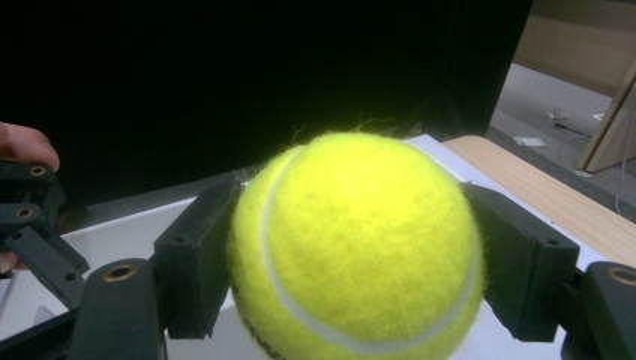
What distance separates the spot at pixel (579, 54) from the spot at pixel (189, 95), in centimetres? Roughly is fine.
Approx. 155 cm.

What distance separates the spot at pixel (492, 165) from the spot at pixel (495, 198), in centimetres? Roughly is fine.
Approx. 41 cm.

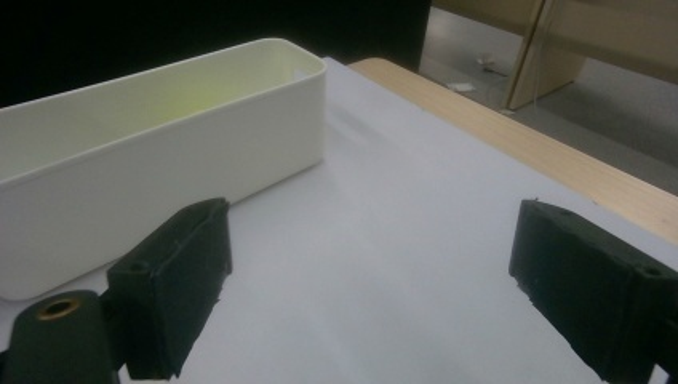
What distance separates the spot at pixel (263, 165) from the spot at pixel (443, 359), in centimetres? Roughly is fine.
Approx. 20 cm.

What distance separates the spot at pixel (587, 208) from the spot at pixel (475, 40), in centimetres? Roughly is fine.
Approx. 240 cm.

